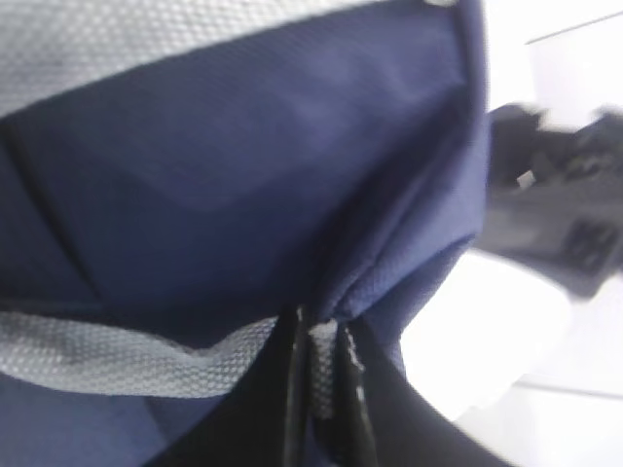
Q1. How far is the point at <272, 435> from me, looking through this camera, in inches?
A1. 2.6 in

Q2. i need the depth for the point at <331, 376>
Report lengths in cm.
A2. 9.9 cm

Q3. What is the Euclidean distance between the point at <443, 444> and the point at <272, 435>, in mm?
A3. 23 mm

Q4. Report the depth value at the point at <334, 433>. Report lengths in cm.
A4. 9.8 cm

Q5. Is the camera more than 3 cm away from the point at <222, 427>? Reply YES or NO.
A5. YES

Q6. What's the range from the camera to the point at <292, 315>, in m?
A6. 0.110 m

